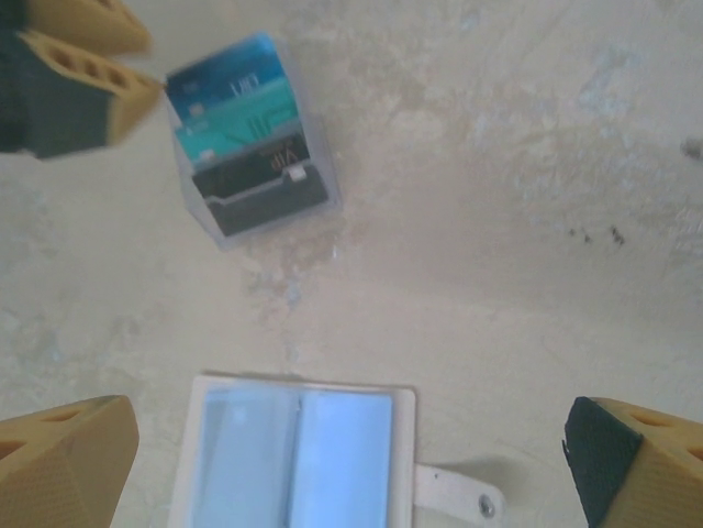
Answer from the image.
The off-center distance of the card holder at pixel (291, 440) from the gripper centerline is 3.9 centimeters left.
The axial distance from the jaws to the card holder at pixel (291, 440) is 12.8 centimeters.
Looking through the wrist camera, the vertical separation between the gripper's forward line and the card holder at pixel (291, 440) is 15.6 centimeters down.
